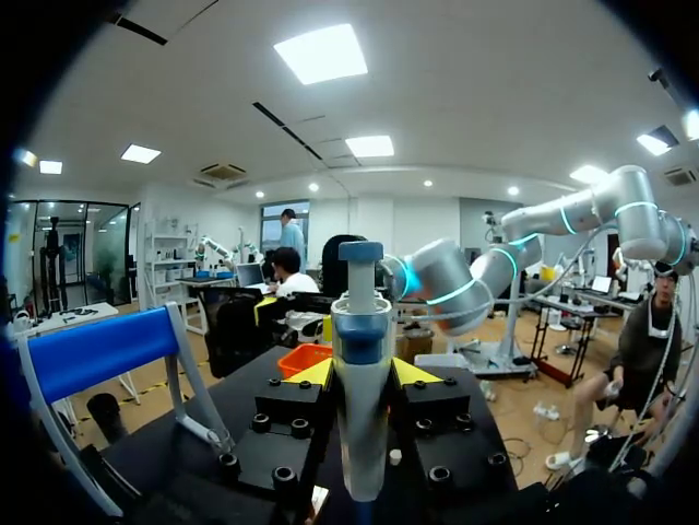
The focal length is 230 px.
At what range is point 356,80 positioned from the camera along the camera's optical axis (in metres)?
1.52

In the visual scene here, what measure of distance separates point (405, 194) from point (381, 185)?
2.709ft

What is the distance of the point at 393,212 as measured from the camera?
17.189ft

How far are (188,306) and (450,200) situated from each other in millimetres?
6303

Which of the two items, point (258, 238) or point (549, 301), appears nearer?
point (549, 301)

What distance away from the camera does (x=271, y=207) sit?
5936 millimetres

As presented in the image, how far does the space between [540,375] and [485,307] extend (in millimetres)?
2219

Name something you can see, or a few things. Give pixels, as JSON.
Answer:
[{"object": "pipette", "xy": [360, 371]}]

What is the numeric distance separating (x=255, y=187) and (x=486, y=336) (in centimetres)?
510.1

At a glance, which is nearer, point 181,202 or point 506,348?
point 506,348

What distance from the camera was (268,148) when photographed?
2778 millimetres

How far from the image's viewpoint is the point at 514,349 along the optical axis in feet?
6.73

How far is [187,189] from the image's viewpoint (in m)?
3.64

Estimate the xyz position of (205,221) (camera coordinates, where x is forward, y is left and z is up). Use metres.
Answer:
(4.289, 3.483, 1.169)

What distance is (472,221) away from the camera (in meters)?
4.92

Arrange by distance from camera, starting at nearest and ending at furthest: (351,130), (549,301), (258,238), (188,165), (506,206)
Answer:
(549,301) < (351,130) < (188,165) < (506,206) < (258,238)

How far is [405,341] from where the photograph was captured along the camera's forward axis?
2.24m

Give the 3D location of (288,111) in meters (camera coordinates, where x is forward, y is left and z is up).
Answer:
(1.938, 0.763, 1.726)
